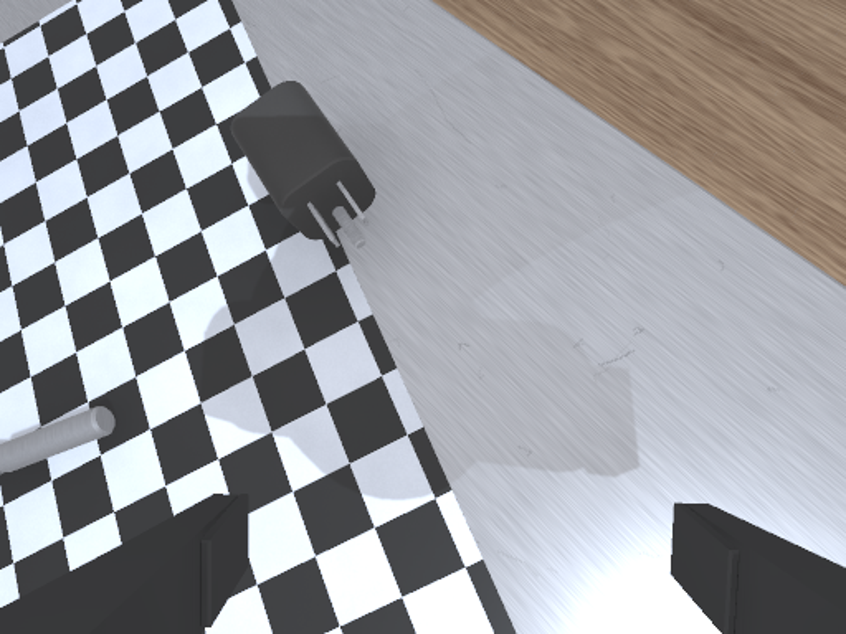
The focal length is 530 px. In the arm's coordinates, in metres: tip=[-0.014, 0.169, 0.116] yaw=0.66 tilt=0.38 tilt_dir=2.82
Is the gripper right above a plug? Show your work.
Plug: pixel (304, 164)
Spot straight below the gripper: (484, 510)
Gap right in the picture: about -0.055 m
Gap up in the picture: about 0.111 m
Picture right, in the arm's axes = (cos(yaw), sin(yaw)) = (cos(0.66), sin(0.66)) = (0.790, 0.613)
Picture up, in the arm's axes = (-sin(yaw), cos(yaw)) = (-0.613, 0.790)
Move = gap right * picture right + gap up * picture up = -0.055 * (0.790, 0.613) + 0.111 * (-0.613, 0.790) = (-0.111, 0.054) m
Target = tip + move = (-0.014, 0.169) + (-0.111, 0.054) = (-0.125, 0.223) m
Distance to move = sqrt((-0.111)^2 + 0.054^2) = 0.123 m
Lined up (within 0.02 m)? 0.123 >= 0.02, so no
